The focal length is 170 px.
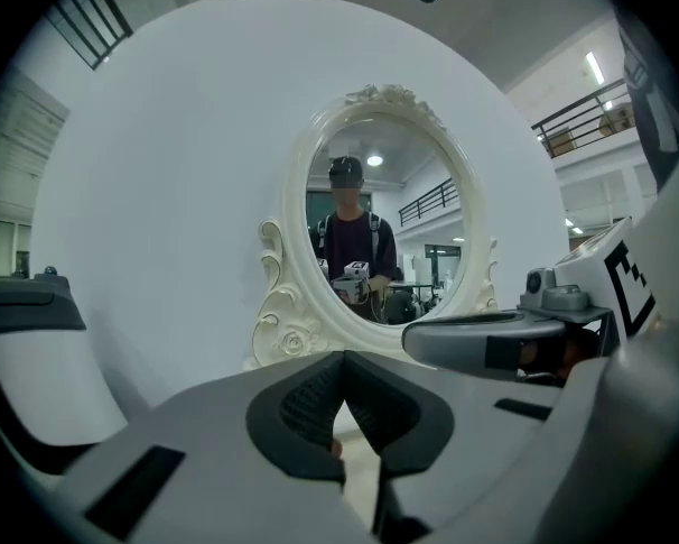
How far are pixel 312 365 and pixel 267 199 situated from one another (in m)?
0.334

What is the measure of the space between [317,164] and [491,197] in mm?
544

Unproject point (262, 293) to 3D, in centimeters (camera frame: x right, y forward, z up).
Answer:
(-16.0, 33.7, -4.5)

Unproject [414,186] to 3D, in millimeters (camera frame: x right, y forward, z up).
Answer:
(203, 413, 233)

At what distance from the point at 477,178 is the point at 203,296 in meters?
0.794

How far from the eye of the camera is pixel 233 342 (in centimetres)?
32.9

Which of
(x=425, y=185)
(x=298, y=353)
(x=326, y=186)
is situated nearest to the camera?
(x=298, y=353)

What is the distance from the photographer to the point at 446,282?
0.423 metres

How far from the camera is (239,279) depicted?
328 millimetres

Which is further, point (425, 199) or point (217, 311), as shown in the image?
point (425, 199)

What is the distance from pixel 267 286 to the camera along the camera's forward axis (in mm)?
337

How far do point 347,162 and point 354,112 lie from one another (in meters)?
0.145

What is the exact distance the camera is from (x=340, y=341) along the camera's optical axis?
1.096 ft

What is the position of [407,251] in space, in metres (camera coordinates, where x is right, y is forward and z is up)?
(0.172, 0.412, 0.051)

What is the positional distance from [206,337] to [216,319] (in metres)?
0.056

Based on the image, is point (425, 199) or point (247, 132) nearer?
point (247, 132)

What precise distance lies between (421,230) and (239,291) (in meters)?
0.465

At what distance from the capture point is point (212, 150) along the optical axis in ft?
0.964

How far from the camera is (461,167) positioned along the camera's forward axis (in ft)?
1.291

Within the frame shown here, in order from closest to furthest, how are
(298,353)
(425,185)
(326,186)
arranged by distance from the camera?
(298,353) → (326,186) → (425,185)

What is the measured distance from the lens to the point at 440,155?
1.354ft

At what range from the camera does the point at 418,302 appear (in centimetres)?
41.6
